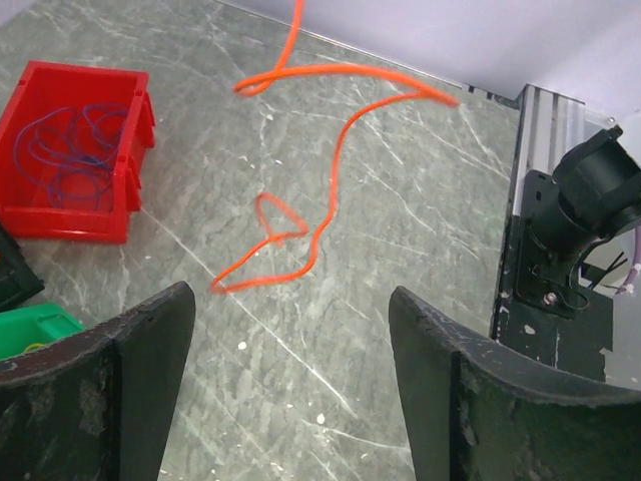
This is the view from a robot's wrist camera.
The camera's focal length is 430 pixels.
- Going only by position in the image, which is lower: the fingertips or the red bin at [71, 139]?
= The fingertips.
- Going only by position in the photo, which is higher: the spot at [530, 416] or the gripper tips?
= The gripper tips.
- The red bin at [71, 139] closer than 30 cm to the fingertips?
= No.
